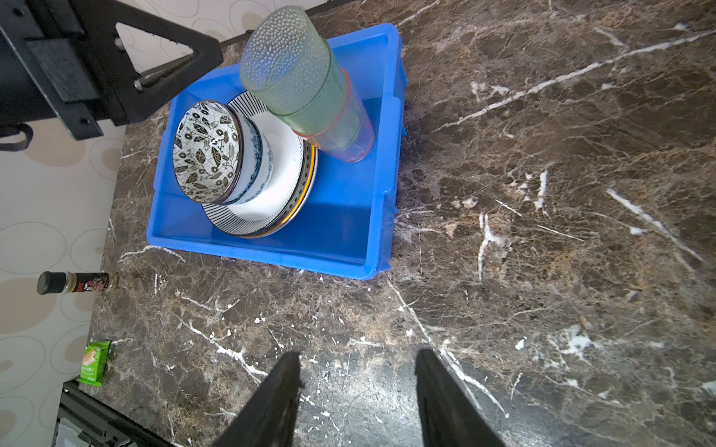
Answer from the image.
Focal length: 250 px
- true width of the cups at [302, 84]: 2.8 in
- the cups at [302, 84] max extent: 6.6 in
- estimated depth of the cups at [302, 84]: 8.1 in
